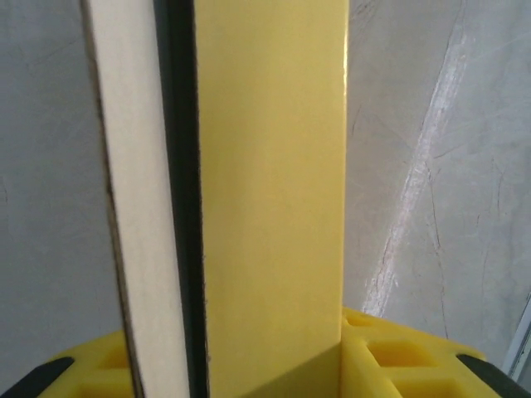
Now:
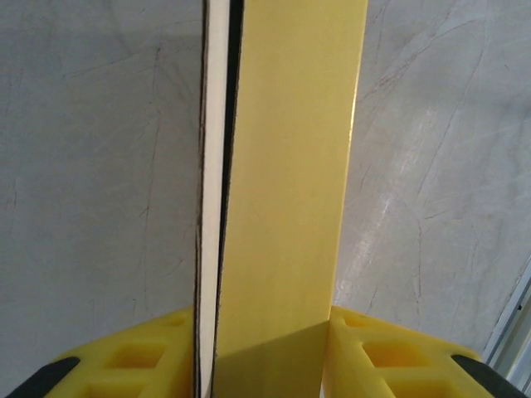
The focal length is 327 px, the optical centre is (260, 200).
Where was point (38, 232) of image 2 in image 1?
[32, 226]
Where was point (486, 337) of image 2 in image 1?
[527, 285]
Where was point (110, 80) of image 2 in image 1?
[72, 61]
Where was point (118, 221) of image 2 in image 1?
[104, 205]
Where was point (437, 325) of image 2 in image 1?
[465, 277]
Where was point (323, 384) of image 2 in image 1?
moved
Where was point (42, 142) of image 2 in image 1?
[20, 135]
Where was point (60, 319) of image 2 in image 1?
[68, 308]
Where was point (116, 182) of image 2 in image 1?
[96, 165]
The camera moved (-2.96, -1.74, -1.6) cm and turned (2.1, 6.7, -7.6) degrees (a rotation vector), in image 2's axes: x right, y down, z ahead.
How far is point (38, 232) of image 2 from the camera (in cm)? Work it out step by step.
Same point in image 1: (32, 226)
Lens distortion: small
Without the rotation = (32, 226) rotated by (-2.1, -6.7, 7.6) degrees = (-33, 205)
Parallax in x = -33 - 38 = -71 px
Pixels from centre = -33 - 260 = -293 px
Depth = (focal length · move right - pixels from centre · move ahead) / parallax = (327 · (-2.96) - (-293) · (-1.6)) / (-71) = (-967.92 - 468.8) / (-71) = -1436.72 / (-71) = 20.2 cm
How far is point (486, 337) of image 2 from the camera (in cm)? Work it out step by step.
Same point in image 1: (527, 285)
Lens distortion: small
Without the rotation = (527, 285) rotated by (-2.1, -6.7, 7.6) degrees = (458, 320)
Parallax in x = 458 - 486 = -28 px
Pixels from centre = 458 - 260 = 198 px
Depth = (focal length · move right - pixels from centre · move ahead) / parallax = (327 · (-2.96) - 198 · (-1.6)) / (-28) = (-967.92 - (-316.8)) / (-28) = -651.12 / (-28) = 23.3 cm
